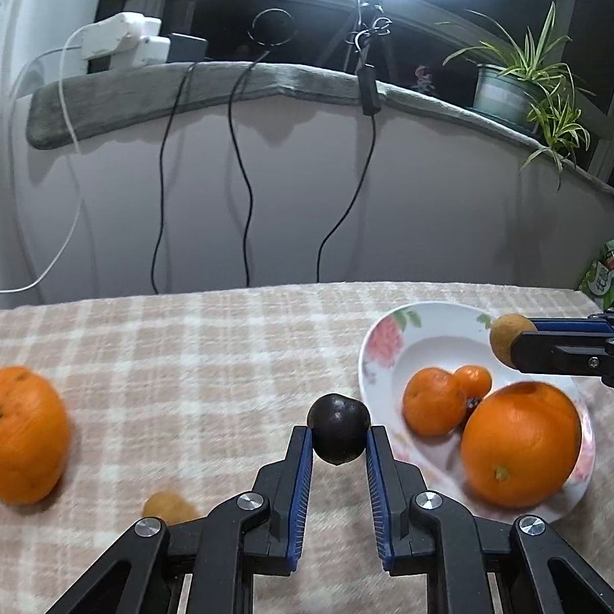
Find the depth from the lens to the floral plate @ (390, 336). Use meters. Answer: Roughly 0.222 m.
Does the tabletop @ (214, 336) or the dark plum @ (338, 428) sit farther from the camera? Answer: The tabletop.
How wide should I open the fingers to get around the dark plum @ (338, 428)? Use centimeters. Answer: Roughly 2.2 cm.
